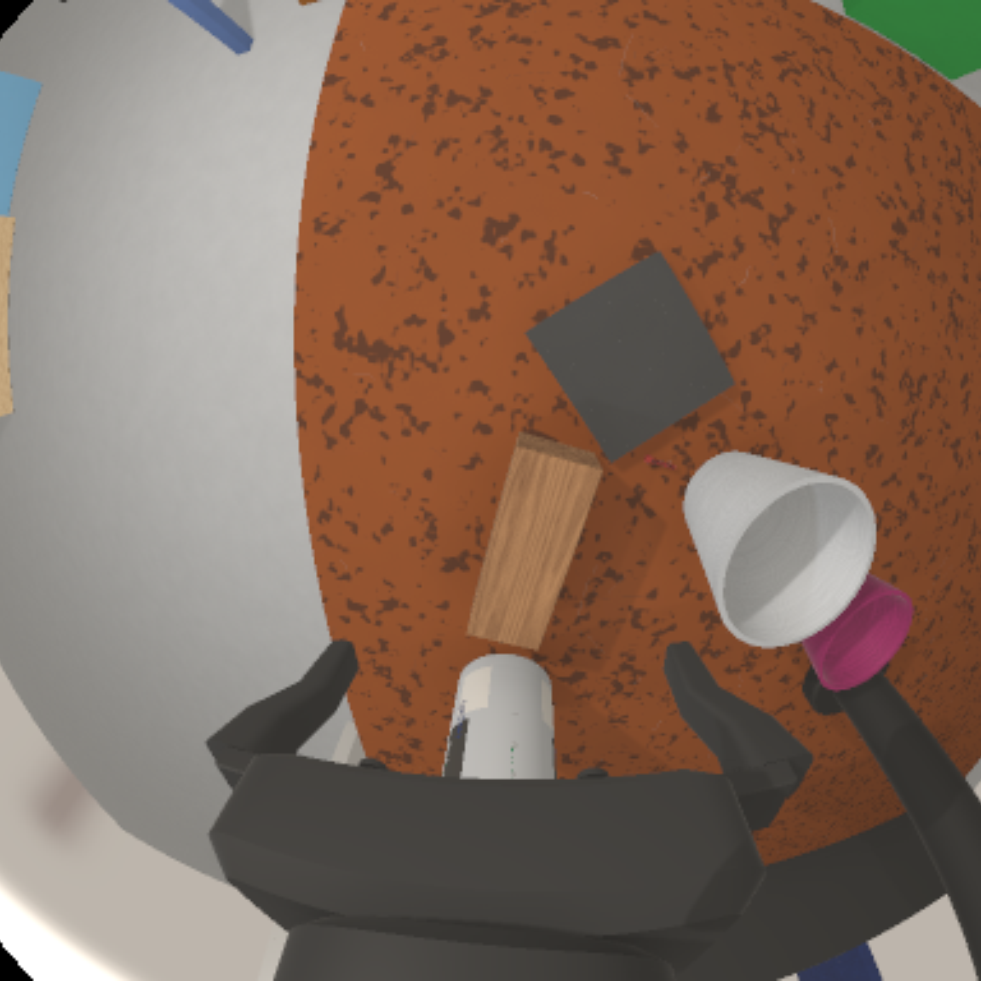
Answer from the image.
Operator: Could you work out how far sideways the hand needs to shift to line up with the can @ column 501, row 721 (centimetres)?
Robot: left 1.4 cm
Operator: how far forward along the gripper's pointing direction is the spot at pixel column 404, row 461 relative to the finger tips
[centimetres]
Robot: 14.2 cm
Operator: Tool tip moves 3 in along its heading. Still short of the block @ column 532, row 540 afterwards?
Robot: yes
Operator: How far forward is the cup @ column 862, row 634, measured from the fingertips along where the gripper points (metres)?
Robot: 0.105 m
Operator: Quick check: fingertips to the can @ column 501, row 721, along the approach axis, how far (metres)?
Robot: 0.086 m
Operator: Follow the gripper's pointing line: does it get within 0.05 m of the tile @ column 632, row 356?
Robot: no
